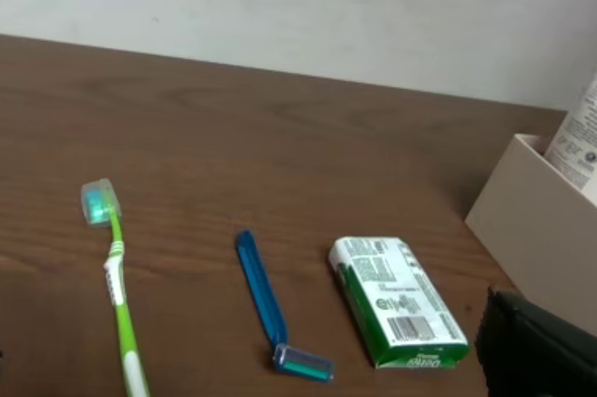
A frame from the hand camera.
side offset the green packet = right: 10.3 centimetres
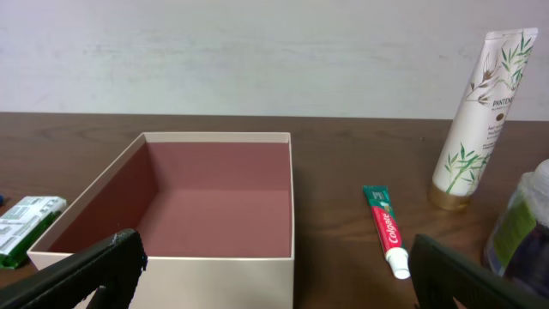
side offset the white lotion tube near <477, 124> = right: 21.8 centimetres
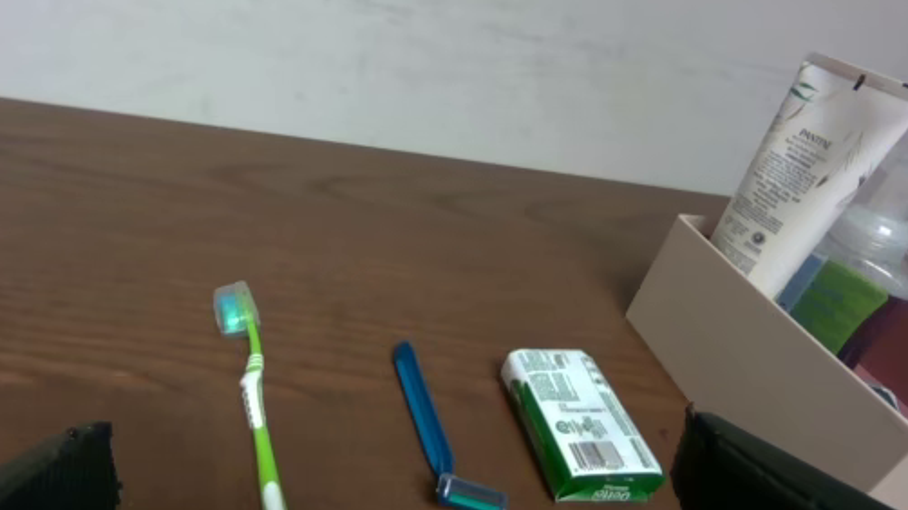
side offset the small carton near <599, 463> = right: 10.5 centimetres
